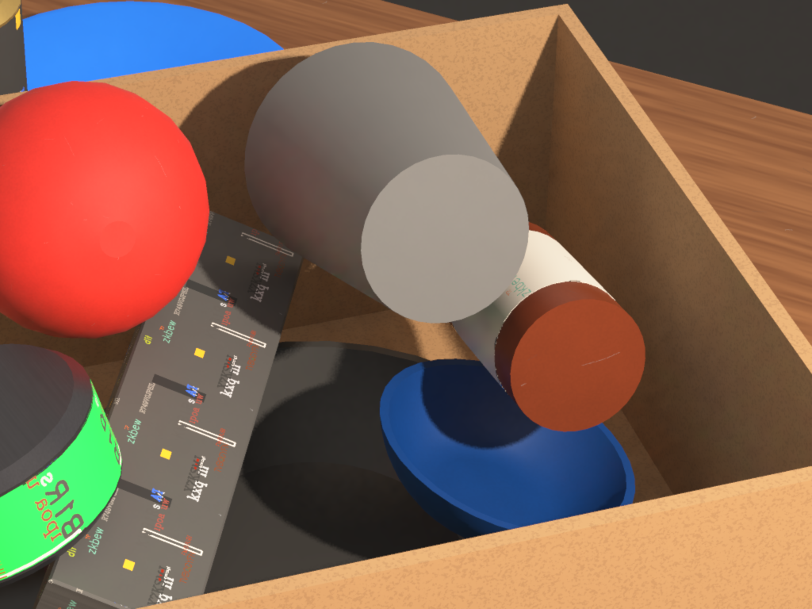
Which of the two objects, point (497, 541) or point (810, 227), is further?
point (810, 227)

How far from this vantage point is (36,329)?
91.3cm

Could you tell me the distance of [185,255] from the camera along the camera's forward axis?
2.983ft

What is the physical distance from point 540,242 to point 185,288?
0.12m

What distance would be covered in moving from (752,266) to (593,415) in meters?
0.07

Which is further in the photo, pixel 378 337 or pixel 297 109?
pixel 378 337

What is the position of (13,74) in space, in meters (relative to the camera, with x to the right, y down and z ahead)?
(-0.135, -0.080, 1.013)

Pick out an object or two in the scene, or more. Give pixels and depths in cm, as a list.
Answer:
- bowl (492, 453): 96.2 cm
- bottle (557, 341): 90.9 cm

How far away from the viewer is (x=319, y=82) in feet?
3.10

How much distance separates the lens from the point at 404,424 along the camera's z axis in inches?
37.13

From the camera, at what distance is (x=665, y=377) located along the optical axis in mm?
990

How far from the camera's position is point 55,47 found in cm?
120.1

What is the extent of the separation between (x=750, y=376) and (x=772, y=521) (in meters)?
0.09

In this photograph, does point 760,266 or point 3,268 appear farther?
point 760,266

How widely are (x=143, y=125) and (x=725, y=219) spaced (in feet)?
1.03

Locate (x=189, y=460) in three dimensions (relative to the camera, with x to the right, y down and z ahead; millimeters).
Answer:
(-66, 47, 892)

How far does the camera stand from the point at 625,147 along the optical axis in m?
0.99

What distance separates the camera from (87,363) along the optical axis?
41.40 inches
